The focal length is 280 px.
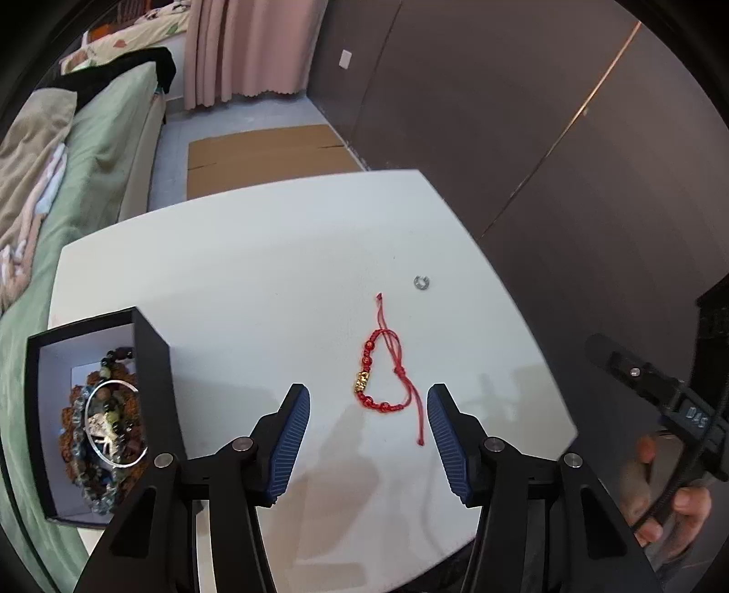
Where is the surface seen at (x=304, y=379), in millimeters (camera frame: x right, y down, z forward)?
(-42, 42, 182)

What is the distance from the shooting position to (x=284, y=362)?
0.18 meters

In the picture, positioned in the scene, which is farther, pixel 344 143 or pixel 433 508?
pixel 344 143

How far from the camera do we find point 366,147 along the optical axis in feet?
3.21

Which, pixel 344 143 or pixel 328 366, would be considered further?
pixel 344 143

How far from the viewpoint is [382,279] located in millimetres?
235

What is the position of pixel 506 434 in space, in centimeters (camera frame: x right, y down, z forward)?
(11.6, 9.7, 19.8)

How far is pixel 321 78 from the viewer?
1078mm

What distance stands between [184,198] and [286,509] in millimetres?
998

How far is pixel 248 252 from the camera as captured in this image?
0.21m

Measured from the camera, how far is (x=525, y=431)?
0.663 ft

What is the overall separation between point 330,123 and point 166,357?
1410 millimetres

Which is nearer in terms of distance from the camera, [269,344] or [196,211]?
[269,344]

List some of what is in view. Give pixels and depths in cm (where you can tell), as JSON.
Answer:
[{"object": "black box", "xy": [151, 365], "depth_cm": 12.0}, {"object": "silver bangle", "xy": [116, 424]}, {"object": "red cord bracelet", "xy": [387, 379]}, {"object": "small silver ring", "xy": [423, 282]}]

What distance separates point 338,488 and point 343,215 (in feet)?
0.76

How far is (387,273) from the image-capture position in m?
0.24

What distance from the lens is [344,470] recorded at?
16.1 centimetres

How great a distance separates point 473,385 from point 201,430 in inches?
8.02
